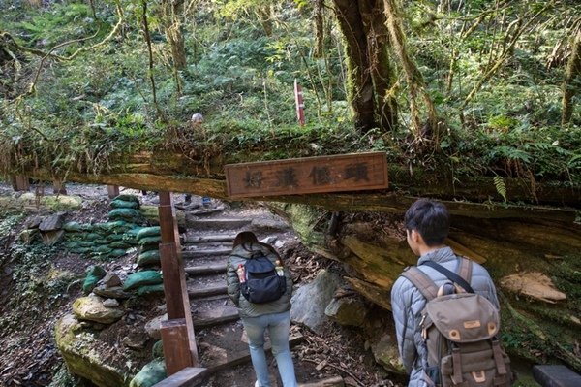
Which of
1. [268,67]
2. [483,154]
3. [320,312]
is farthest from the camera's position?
[268,67]

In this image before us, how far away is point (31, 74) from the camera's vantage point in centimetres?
939

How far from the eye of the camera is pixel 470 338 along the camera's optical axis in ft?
6.48

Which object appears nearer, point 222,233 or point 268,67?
point 222,233

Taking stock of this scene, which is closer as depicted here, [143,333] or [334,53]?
[143,333]

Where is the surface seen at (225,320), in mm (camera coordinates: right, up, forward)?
(-982, -1906, 6094)

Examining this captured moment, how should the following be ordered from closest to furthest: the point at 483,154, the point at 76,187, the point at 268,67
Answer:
the point at 483,154, the point at 268,67, the point at 76,187

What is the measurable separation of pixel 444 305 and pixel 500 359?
38cm

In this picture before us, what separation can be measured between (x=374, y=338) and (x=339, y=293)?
29.3 inches

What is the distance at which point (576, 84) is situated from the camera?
4.54 metres

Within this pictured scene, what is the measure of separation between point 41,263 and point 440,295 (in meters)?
9.40

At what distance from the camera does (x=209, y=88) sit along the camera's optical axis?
36.1ft

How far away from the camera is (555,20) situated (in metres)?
5.15

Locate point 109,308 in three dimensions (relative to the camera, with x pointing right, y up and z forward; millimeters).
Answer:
(-2952, -1883, 6629)

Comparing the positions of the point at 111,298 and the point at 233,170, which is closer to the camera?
the point at 233,170

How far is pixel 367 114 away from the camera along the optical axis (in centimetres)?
410

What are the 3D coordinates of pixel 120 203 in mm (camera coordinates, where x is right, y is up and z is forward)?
(-4190, -239, 10000)

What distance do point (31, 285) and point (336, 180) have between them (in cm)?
798

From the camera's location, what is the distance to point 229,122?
4.26 m

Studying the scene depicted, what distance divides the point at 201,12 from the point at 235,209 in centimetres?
579

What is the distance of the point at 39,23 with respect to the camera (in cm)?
1316

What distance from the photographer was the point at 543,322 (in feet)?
12.1

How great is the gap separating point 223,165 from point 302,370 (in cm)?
283
